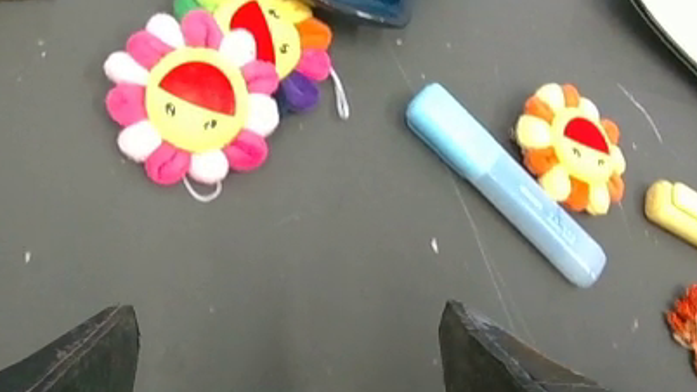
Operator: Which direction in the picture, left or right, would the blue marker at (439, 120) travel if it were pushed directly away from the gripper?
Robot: Right.
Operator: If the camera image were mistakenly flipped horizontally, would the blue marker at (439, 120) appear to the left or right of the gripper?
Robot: Left.
